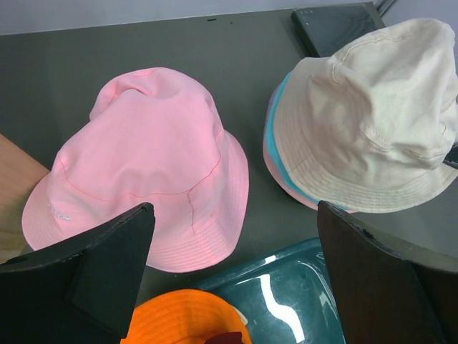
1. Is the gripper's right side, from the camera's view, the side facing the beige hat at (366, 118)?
yes
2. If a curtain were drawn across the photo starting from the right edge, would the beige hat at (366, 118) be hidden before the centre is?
yes
